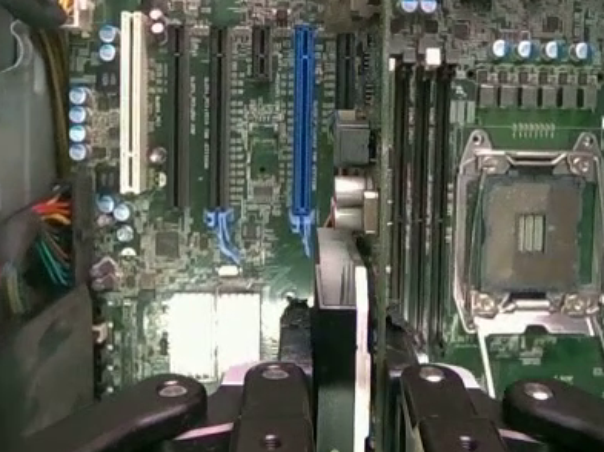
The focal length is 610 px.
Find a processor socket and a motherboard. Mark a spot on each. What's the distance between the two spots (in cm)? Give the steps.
Processor socket: at (527, 231), depth ~ 30.5 cm
Motherboard: at (530, 69), depth ~ 30.2 cm
Gap in the image plane ~ 8.1 cm
Depth gap = 30.5 - 30.2 = 0.3 cm
Total distance = sqrt(gap in the image plane**2 + depth gap**2) = sqrt(8.1**2 + 0.3**2) = 8.1 cm
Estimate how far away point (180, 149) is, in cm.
29.5
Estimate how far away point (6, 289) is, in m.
0.231
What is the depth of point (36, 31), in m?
0.271
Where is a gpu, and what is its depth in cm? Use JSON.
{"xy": [345, 294], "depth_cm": 13.1}
